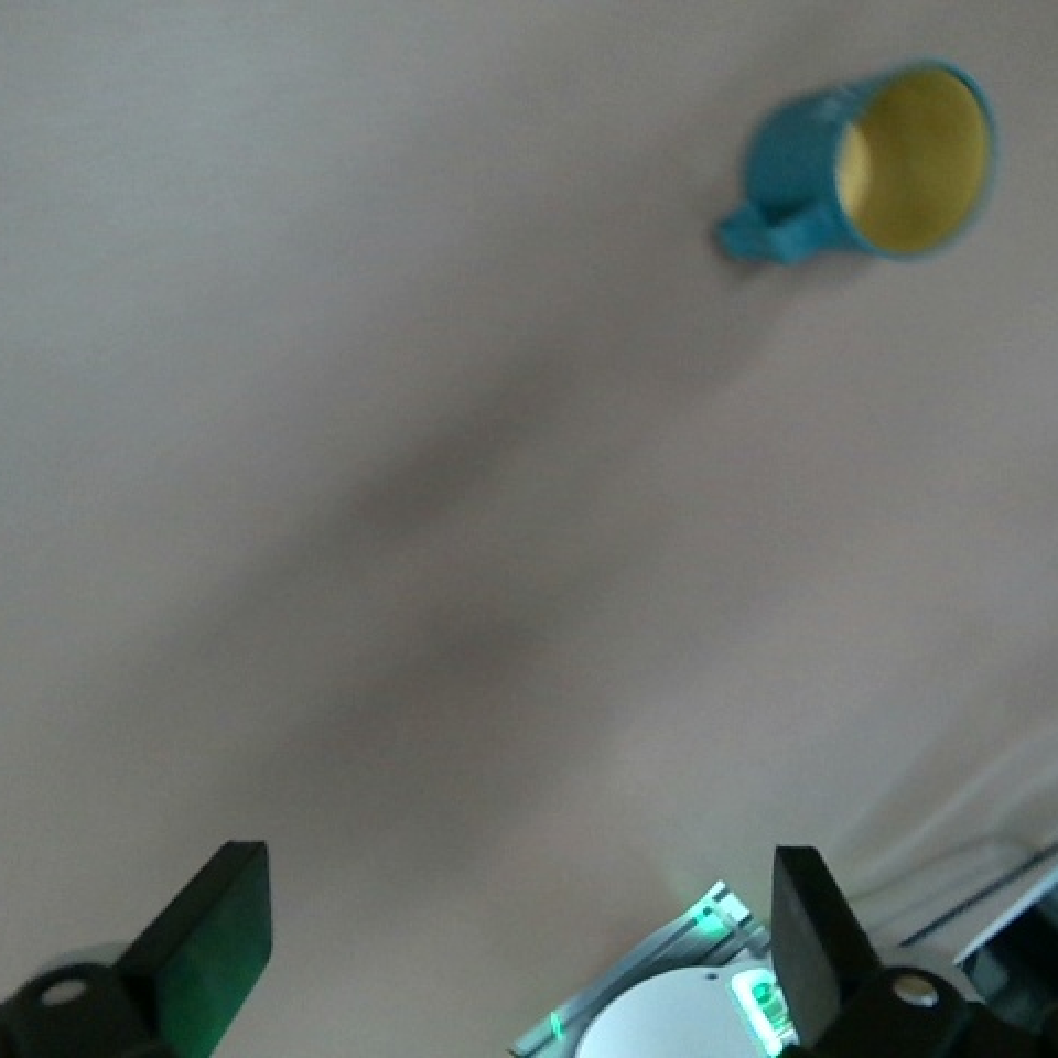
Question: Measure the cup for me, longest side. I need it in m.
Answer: 0.130 m.

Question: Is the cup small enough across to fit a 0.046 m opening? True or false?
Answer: False.

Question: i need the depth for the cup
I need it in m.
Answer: 0.432 m.

